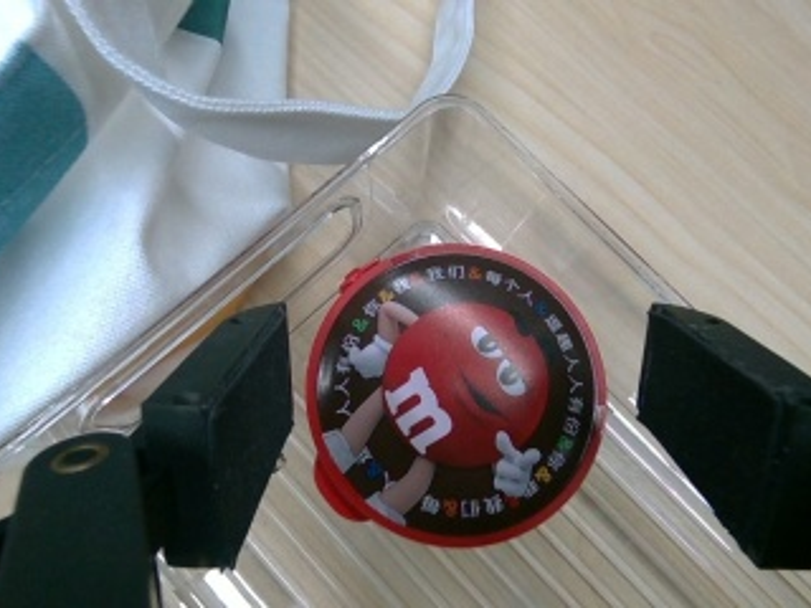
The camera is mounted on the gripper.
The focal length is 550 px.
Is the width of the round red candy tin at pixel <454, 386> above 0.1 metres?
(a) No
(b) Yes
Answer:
a
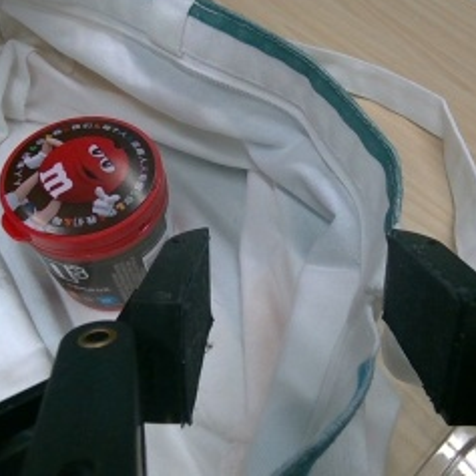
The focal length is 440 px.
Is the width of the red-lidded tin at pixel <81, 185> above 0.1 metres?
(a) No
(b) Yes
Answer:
a
